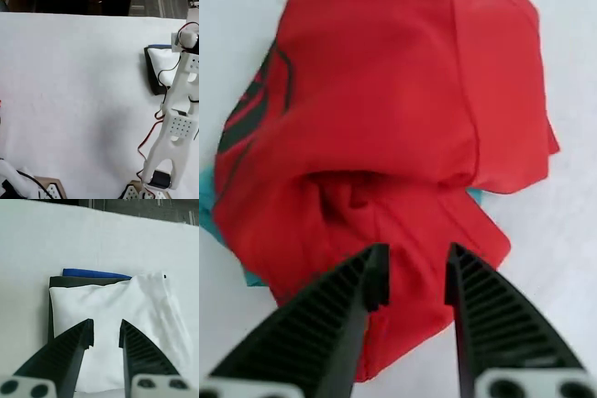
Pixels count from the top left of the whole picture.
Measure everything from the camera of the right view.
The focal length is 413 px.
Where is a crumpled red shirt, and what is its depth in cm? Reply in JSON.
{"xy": [390, 133], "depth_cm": 17.1}
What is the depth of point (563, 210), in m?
0.24
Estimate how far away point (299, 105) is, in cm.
18.3
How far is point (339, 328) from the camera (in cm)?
9.6
